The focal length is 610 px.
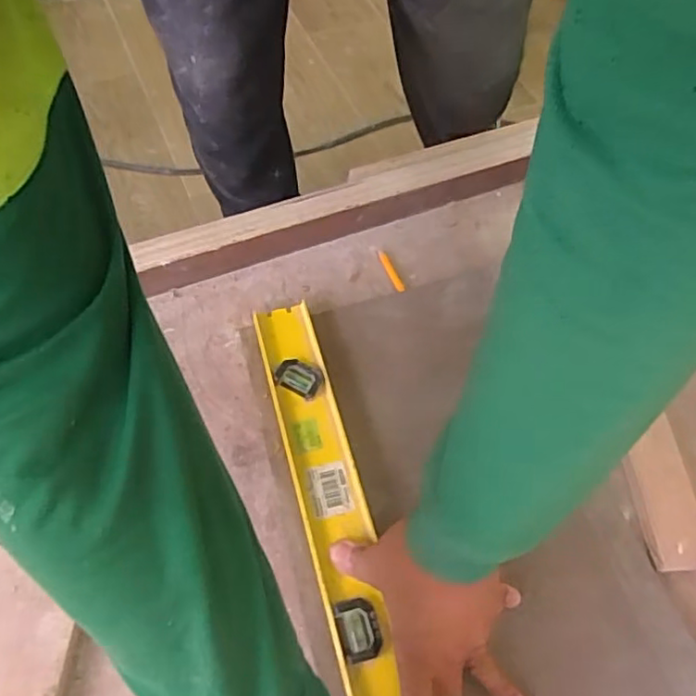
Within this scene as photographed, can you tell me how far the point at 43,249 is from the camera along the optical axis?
0.21m

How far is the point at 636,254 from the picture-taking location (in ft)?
0.64

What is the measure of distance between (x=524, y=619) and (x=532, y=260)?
14.14 inches

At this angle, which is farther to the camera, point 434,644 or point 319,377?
point 319,377

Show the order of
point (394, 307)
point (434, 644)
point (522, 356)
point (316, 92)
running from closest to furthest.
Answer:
point (522, 356) < point (434, 644) < point (394, 307) < point (316, 92)

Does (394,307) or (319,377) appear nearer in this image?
(319,377)

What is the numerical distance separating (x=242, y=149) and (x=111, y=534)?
550mm

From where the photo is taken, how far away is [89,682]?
0.44 meters

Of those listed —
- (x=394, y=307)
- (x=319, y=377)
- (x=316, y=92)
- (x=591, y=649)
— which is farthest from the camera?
(x=316, y=92)

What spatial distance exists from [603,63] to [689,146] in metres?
0.04

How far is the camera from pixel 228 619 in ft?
0.88

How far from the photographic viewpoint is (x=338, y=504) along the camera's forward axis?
1.685 feet

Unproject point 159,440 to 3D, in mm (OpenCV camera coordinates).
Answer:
(-76, 37, 247)

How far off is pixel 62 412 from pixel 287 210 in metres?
0.44

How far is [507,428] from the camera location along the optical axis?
0.859 ft

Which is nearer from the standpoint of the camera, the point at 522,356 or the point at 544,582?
the point at 522,356

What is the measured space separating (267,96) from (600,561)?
22.05 inches

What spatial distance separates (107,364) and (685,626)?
18.84 inches

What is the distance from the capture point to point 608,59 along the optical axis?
17.6 centimetres

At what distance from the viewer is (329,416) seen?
547mm

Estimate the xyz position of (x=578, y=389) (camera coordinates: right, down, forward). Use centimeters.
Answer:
(8.7, 1.6, 23.1)

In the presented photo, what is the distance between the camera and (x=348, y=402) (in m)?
0.57

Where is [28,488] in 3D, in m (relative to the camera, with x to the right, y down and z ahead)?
(-0.119, 0.052, 0.228)
